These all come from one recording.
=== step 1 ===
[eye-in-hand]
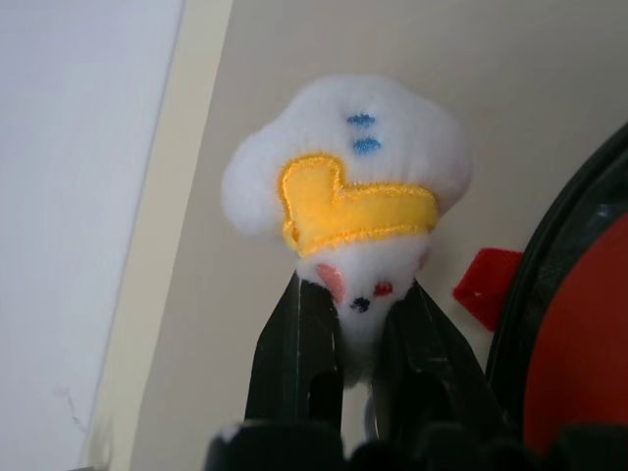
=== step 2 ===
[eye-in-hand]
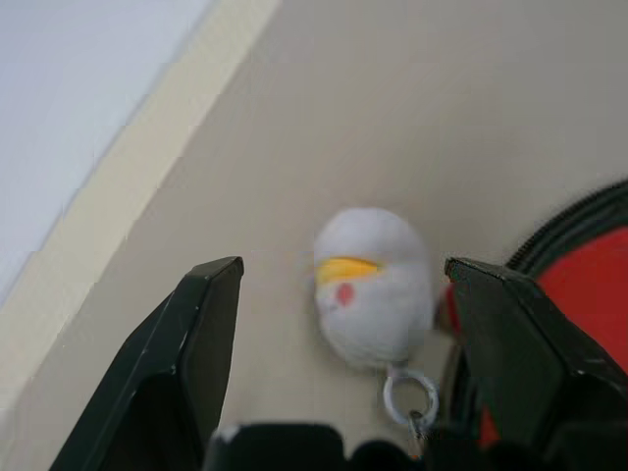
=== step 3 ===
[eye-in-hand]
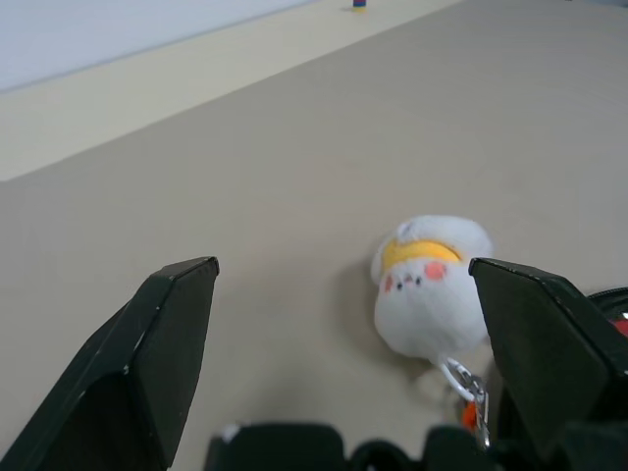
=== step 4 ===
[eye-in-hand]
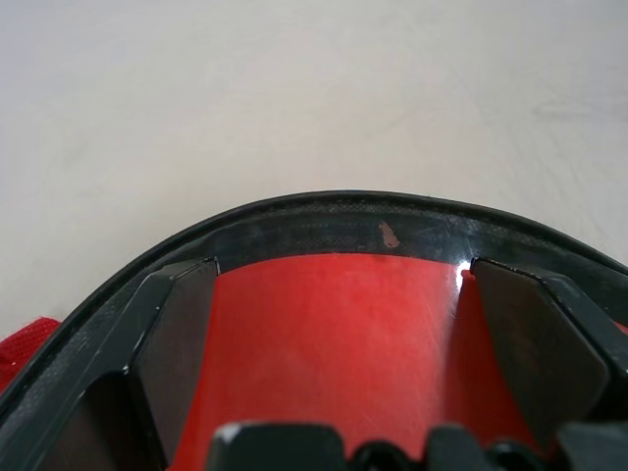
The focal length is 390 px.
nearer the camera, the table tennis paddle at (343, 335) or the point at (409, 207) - the table tennis paddle at (343, 335)
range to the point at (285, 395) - 0.092 metres
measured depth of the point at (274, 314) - 0.104 metres
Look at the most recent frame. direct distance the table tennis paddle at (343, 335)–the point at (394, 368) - 0.015 metres
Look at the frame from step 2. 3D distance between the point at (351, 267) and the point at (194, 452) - 0.094 metres
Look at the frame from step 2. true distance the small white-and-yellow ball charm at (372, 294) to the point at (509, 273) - 0.067 metres
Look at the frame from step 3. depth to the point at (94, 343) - 0.064 metres
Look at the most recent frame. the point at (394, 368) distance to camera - 0.095 metres
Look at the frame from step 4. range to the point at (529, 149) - 0.166 metres
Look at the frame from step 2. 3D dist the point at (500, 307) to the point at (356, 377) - 0.106 metres
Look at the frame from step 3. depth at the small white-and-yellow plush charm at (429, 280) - 0.158 metres
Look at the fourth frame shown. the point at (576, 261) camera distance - 0.110 metres
